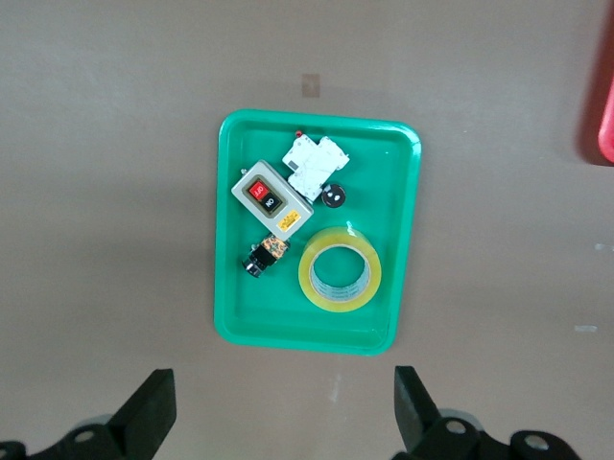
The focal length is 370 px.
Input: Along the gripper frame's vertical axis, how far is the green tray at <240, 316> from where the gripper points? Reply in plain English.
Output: In gripper coordinates, the vertical correction needed to align with the green tray at <240, 316> is 0.10 metres down.
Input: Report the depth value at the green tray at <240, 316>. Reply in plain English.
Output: The camera sees the green tray at <240, 316> at a depth of 0.57 metres.
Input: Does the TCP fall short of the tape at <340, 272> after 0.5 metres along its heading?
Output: no
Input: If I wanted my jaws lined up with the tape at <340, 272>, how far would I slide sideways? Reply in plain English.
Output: To line the gripper up with the tape at <340, 272>, it needs to move 0.05 metres right.
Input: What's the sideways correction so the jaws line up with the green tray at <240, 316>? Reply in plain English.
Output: Laterally, the green tray at <240, 316> lies away from the gripper tips by 0.10 metres left.
